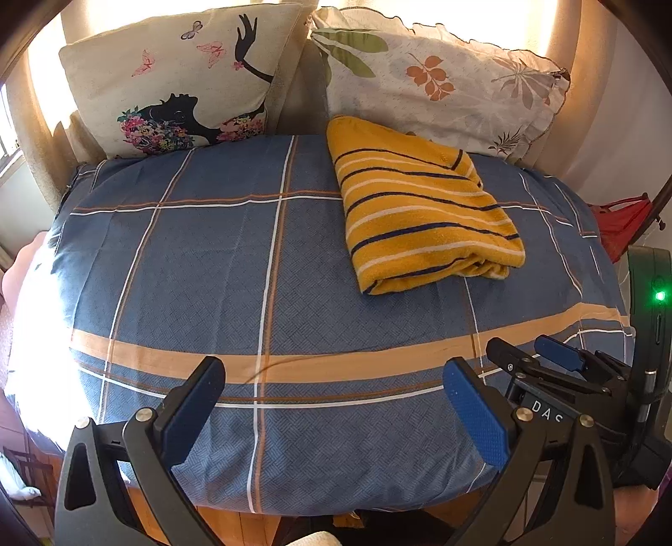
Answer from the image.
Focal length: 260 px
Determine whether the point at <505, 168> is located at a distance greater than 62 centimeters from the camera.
No
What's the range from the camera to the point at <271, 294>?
24.1 centimeters
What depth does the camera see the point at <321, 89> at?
35.2 centimeters
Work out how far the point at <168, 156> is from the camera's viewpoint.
33.9 centimeters
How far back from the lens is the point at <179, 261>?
25.4 centimeters
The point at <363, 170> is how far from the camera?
25.8 centimeters
